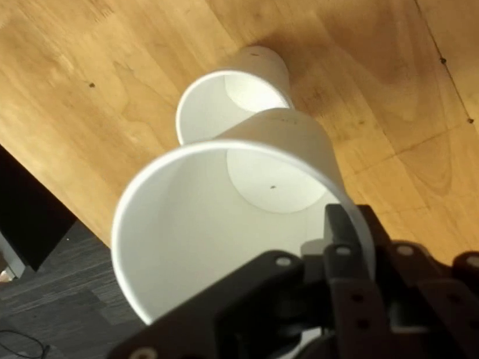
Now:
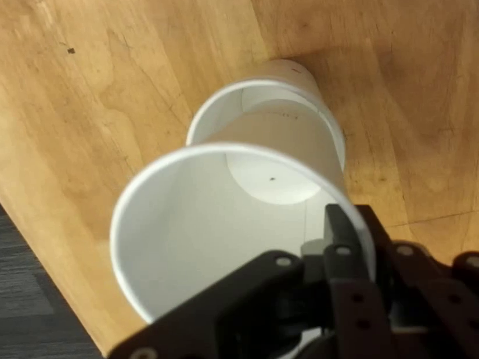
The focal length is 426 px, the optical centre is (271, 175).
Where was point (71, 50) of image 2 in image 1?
[92, 85]
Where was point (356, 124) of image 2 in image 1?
[324, 82]
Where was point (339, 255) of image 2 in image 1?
on the gripper
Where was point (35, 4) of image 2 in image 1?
[57, 57]
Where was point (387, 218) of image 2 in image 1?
[376, 155]
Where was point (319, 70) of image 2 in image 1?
[280, 47]
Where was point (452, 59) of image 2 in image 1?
[385, 7]
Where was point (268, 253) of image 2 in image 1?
on the gripper
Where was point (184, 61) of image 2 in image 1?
[175, 70]
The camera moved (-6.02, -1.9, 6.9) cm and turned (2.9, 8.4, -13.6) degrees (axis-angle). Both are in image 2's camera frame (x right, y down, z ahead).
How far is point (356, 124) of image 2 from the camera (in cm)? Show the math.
Match in image 1: (324, 82)
Lens distortion: small
Without the rotation = (324, 82) rotated by (-2.9, -8.4, 13.6) degrees = (279, 112)
Shift in x = 279 - 356 = -77 px
Pixels from centre = 279 - 271 = 8 px
Depth = (focal length · move right - pixels from centre · move ahead) / shift = (426 · (-6.02) - 8 · 6.9) / (-77) = (-2564.52 - 55.2) / (-77) = -2619.72 / (-77) = 34.0 cm
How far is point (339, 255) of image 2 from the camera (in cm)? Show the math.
Match in image 1: it moves with the camera, so can't triangulate
Estimated depth ≈ 12.5 cm
